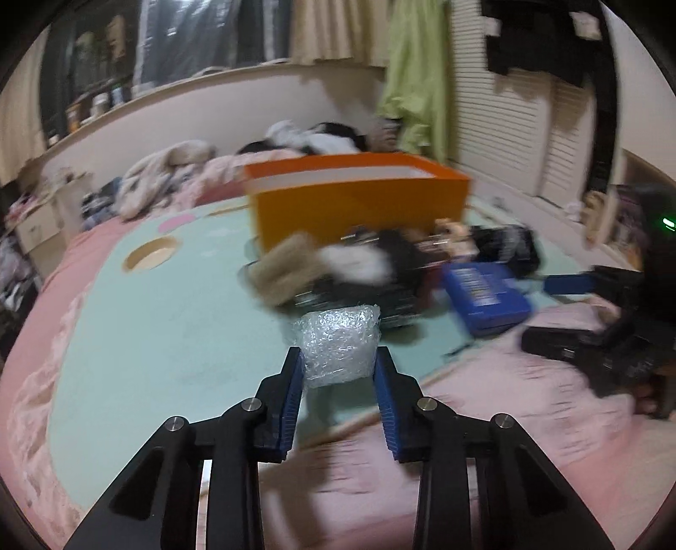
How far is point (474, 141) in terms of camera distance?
83.9 cm

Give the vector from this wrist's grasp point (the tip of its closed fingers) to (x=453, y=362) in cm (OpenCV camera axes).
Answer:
(6.9, 1.0, 1.0)

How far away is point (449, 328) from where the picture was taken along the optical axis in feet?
0.532

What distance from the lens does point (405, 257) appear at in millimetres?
159

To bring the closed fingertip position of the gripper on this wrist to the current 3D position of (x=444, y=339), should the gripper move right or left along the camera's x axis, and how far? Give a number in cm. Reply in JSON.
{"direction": "right", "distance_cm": 6.8}

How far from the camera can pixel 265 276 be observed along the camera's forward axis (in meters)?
0.163

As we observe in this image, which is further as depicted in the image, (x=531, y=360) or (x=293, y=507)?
(x=531, y=360)

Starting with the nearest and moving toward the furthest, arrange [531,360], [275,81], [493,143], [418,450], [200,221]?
[418,450]
[531,360]
[200,221]
[493,143]
[275,81]

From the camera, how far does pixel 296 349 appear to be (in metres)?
0.111

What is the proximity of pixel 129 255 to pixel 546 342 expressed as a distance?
400mm

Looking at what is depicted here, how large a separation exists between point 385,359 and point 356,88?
5.070 ft

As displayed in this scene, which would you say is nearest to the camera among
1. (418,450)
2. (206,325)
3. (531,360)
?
(418,450)

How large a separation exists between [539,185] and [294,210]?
2.990 ft

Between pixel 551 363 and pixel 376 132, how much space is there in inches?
52.10

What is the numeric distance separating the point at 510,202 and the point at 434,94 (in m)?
0.525

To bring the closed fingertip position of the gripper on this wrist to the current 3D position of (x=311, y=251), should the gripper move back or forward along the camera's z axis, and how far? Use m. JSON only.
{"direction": "forward", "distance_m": 0.033}

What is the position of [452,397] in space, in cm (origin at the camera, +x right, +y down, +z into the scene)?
(5.3, 5.1, 10.6)

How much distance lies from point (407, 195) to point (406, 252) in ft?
0.289

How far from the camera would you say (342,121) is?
48.66 inches

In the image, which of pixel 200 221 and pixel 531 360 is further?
pixel 200 221

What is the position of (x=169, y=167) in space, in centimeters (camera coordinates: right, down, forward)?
(-77.4, -55.1, 91.8)

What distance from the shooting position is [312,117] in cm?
117.6

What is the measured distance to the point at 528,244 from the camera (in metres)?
0.195

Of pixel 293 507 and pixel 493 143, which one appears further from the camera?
pixel 493 143

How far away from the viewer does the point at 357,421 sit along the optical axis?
11.3cm

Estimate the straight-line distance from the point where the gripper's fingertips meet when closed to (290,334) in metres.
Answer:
0.042

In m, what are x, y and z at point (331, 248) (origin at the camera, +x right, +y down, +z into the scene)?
(-0.005, -0.028, 0.187)
